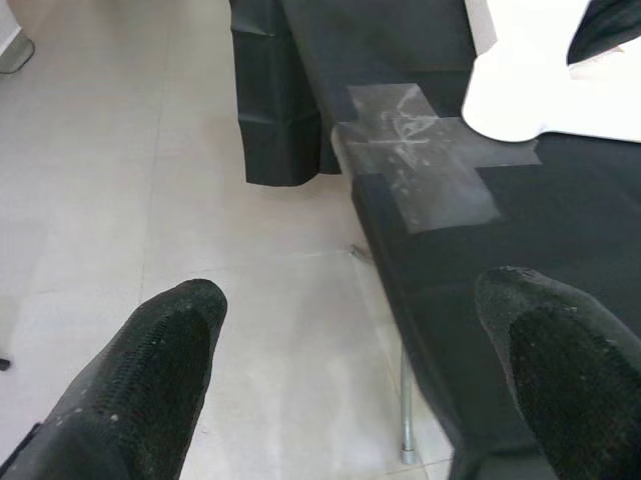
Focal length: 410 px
<question>nearer the camera? pixel column 581, row 363 or pixel column 367, row 336</question>
<answer>Closer: pixel column 581, row 363</answer>
<question>Estimate the distance from the camera to pixel column 297, row 378. Answer in m.</question>
<answer>Depth: 0.868m.</answer>
<question>distance pixel column 297, row 378 and pixel column 367, row 336
Answer in m.</question>
<answer>Roughly 0.183m in a straight line.</answer>
<question>What depth would a depth sensor at the camera report for pixel column 274, row 371? Answer in m.</question>
<answer>The camera is 0.877m from pixel column 274, row 371.</answer>
<question>For this image, determine the depth of pixel column 496, row 305. Answer in m.</question>
<answer>Its depth is about 0.089m.</answer>
<question>Please identify which of pixel column 397, row 427 and pixel column 552, row 385 is nearest the camera.</question>
<answer>Pixel column 552, row 385 is closer to the camera.</answer>
<question>How far off is pixel column 552, row 385 from pixel column 581, row 363? Answer in m.</question>
<answer>Roughly 0.008m.</answer>
